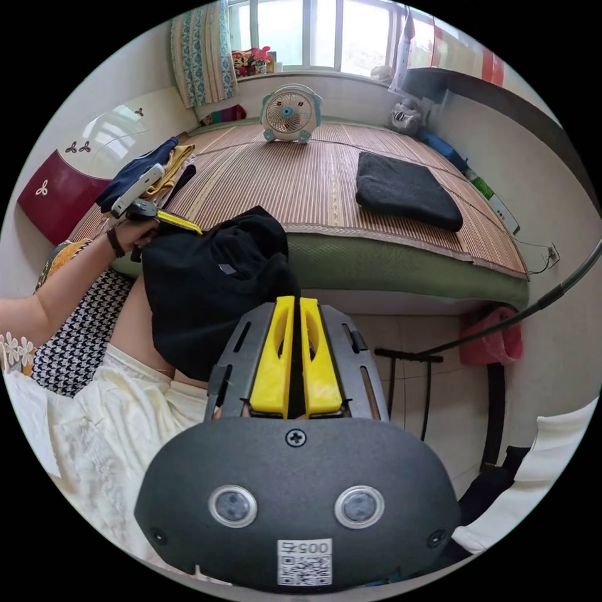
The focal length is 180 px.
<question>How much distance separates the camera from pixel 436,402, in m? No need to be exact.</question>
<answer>Approximately 0.73 m</answer>
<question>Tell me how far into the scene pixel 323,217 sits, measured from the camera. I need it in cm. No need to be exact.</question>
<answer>Approximately 45 cm</answer>
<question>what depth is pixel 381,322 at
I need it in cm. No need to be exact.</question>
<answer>Approximately 92 cm</answer>
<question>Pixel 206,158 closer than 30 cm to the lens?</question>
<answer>Nope</answer>
